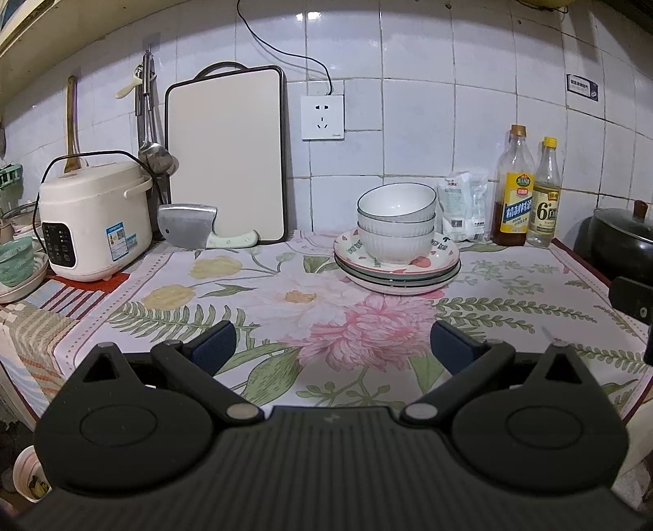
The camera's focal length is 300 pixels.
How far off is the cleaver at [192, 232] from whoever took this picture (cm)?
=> 61.1 cm
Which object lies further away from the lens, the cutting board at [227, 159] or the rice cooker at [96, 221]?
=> the cutting board
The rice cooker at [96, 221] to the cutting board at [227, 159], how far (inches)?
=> 11.5 in
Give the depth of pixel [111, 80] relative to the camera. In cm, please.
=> 54.2 cm
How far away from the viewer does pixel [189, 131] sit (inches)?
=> 22.4 in
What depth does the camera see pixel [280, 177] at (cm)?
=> 58.4 cm
